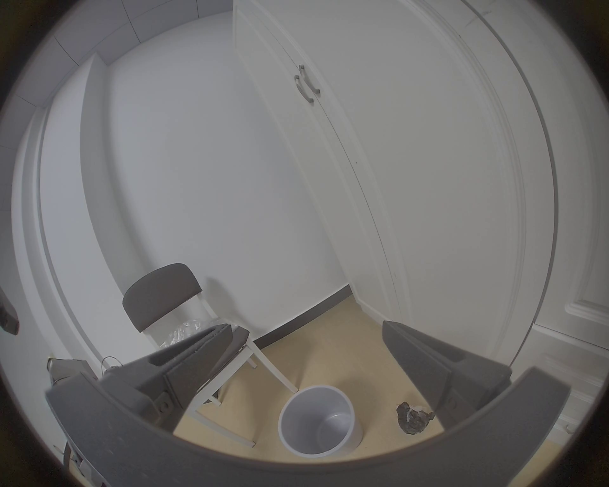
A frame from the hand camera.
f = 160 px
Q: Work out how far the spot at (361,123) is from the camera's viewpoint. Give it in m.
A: 0.278 m
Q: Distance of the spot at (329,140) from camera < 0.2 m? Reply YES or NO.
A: NO
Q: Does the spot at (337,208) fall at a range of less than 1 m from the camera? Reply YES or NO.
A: YES
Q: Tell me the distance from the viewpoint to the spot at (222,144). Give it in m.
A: 0.819 m
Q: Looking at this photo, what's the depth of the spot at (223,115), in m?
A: 0.790 m
